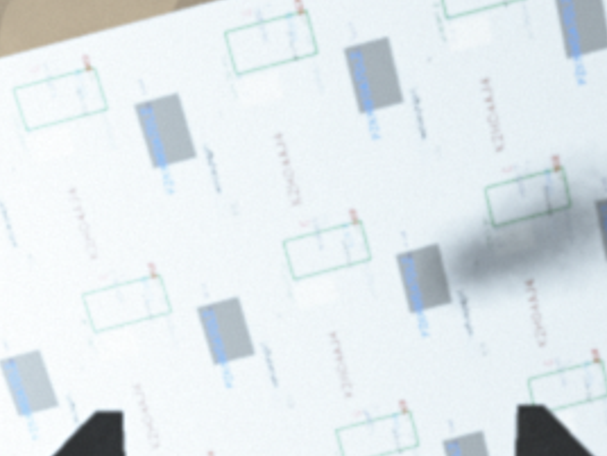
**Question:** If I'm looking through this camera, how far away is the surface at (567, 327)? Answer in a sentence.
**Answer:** The surface at (567, 327) appears at a camera distance of 21.7 cm.

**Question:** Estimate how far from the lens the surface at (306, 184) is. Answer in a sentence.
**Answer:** The camera depth at the surface at (306, 184) is 21.1 cm.

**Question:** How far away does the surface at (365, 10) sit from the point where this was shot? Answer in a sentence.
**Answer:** Looking through the camera, the surface at (365, 10) is about 20.2 cm away.

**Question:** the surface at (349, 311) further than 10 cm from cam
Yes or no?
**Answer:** Yes

